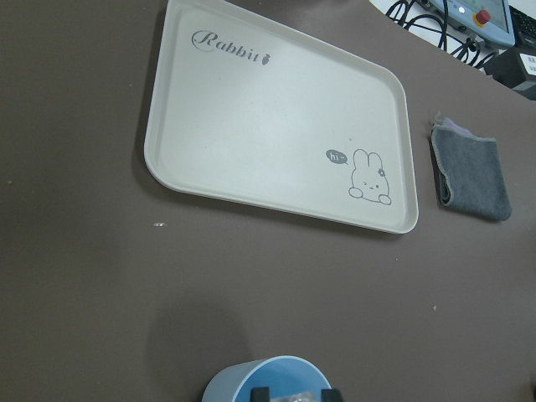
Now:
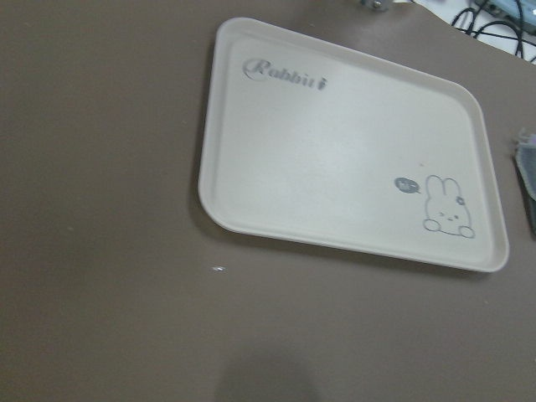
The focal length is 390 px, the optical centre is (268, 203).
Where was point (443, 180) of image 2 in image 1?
[368, 154]
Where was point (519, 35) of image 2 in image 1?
[444, 29]
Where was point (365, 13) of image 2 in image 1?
out of view
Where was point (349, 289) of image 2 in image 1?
[281, 244]
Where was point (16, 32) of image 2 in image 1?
out of view
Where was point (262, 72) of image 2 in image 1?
[209, 43]
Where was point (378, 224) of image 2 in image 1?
[310, 189]
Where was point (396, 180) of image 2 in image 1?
[327, 152]
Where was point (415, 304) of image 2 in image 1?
[338, 259]
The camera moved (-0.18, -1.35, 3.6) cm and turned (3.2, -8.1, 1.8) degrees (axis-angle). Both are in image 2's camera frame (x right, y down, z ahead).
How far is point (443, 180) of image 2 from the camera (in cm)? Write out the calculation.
Match in image 1: (368, 154)
Lens distortion: small
Without the rotation = (368, 154) rotated by (-3.2, 8.1, -1.8) degrees = (427, 170)
Shift in x = 427 − 443 = -16 px
Pixels from centre = 427 − 268 = 159 px
Depth = (focal length × move right − pixels from centre × move ahead) ÷ shift = (390 × (-0.18) − 159 × 3.6) ÷ (-16) = (-70.2 − 572.4) ÷ (-16) = -642.6 ÷ (-16) = 40.2 cm
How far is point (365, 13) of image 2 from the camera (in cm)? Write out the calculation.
Match in image 1: out of view, so can't triangulate
Estimated depth ≈ 46.3 cm
